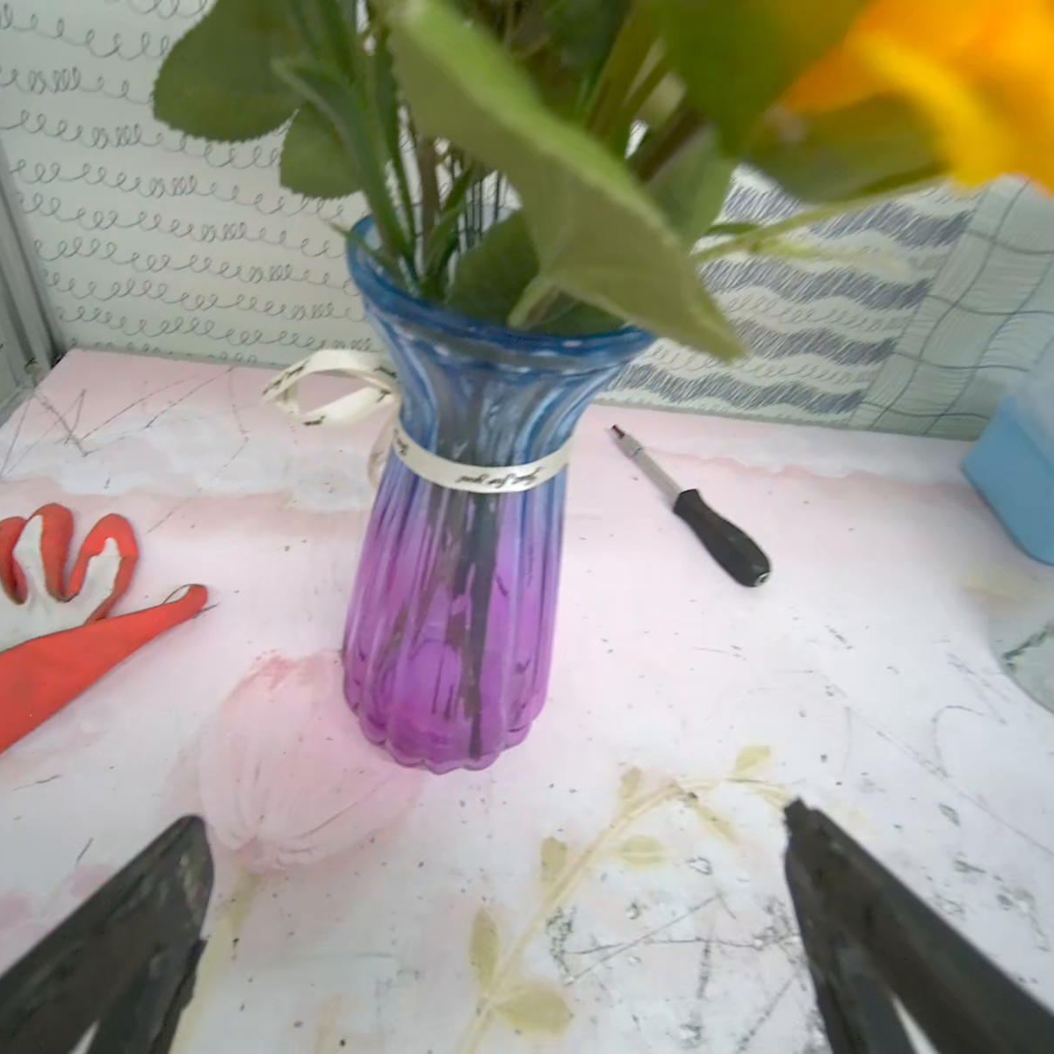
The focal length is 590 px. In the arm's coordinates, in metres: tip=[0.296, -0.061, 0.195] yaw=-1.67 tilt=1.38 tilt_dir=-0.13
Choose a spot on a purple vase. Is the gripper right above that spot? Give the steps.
Purple vase: pixel (452, 620)
Spot straight below the gripper: below the picture
Gap right in the picture ≈ -0.007 m
Gap up in the picture ≈ 0.110 m
Picture right, in the arm's axes = (cos(yaw), sin(yaw)) = (cos(-1.67), sin(-1.67)) = (-0.099, -0.995)
Picture up, in the arm's axes = (-sin(yaw), cos(yaw)) = (0.995, -0.099)
Move = gap right × picture right + gap up × picture up = -0.007 × (-0.099, -0.995) + 0.110 × (0.995, -0.099) = (0.110, -0.004) m
Goal = tip + move = (0.296, -0.061) + (0.110, -0.004) = (0.406, -0.065) m
Length of the move = √(0.110² + (-0.004)²) = 0.110 m
Lined up (within 0.02 m)? 0.110 ≥ 0.02, so no
